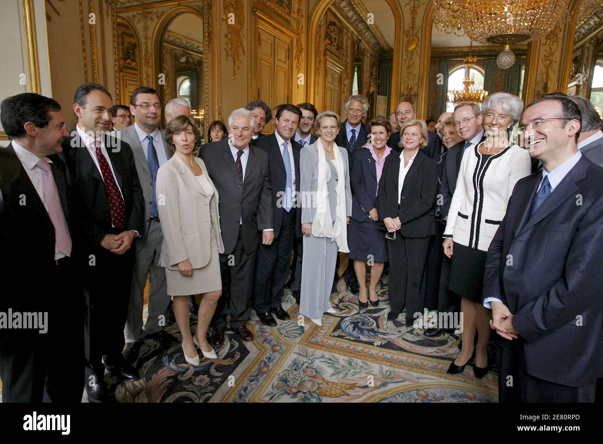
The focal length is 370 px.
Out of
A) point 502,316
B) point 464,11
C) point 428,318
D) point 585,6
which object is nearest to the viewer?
point 502,316

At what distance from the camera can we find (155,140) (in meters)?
2.84

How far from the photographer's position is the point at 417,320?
341cm

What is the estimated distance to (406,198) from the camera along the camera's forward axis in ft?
10.8

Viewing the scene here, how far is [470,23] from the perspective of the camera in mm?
5164

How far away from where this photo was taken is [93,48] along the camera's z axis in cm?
355

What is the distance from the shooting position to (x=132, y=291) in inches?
110

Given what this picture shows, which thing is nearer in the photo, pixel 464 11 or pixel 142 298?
pixel 142 298

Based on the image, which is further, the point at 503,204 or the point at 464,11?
the point at 464,11

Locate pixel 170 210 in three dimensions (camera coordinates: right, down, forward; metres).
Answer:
(-0.85, -0.08, 2.40)

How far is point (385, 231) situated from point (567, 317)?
2.08m

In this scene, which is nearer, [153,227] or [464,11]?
[153,227]

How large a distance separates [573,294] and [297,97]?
24.0ft

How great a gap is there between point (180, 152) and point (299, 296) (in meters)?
2.01

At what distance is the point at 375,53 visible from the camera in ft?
45.1

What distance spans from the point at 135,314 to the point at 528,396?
261 centimetres

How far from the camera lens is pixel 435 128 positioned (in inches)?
161

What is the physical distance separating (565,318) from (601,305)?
0.16m

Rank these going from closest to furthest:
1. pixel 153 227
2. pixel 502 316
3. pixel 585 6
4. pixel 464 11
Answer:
pixel 502 316 < pixel 153 227 < pixel 464 11 < pixel 585 6

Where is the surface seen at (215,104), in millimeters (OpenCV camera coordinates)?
(-1262, -1734, 5434)

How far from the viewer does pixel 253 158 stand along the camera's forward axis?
3008mm

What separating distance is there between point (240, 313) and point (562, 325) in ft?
7.62

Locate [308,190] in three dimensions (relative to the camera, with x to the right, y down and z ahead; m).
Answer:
(0.06, -0.28, 3.23)
